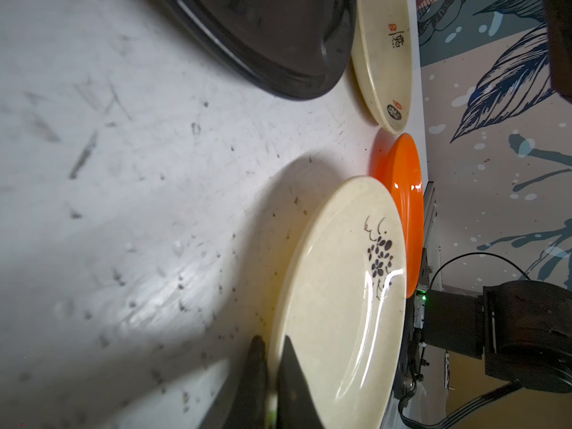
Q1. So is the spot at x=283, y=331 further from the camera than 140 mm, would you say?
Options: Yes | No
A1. No

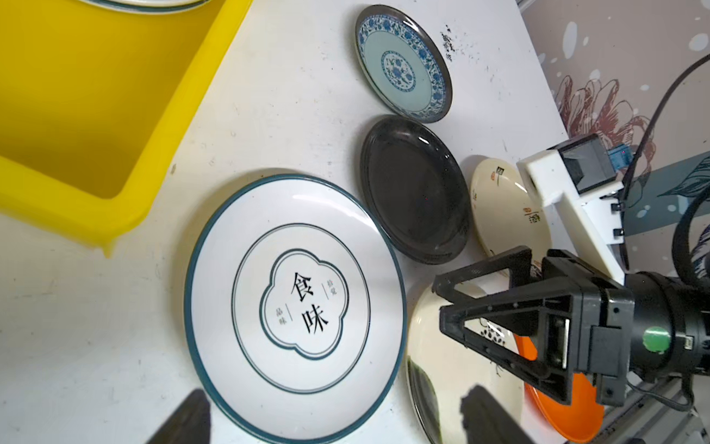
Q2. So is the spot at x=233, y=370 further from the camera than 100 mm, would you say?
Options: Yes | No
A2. Yes

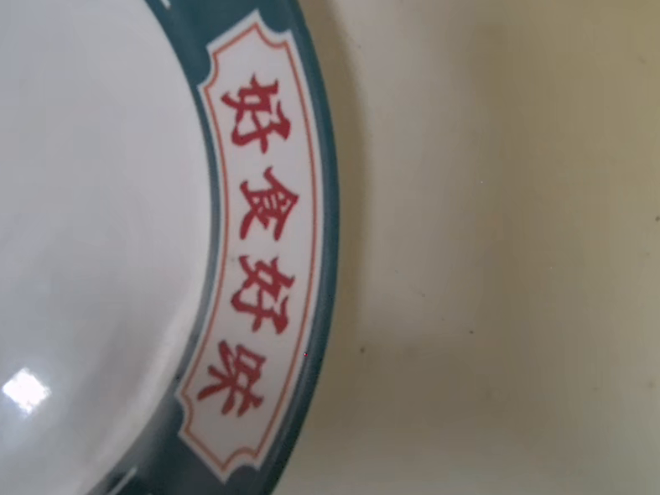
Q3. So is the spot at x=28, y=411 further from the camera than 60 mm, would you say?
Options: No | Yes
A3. Yes

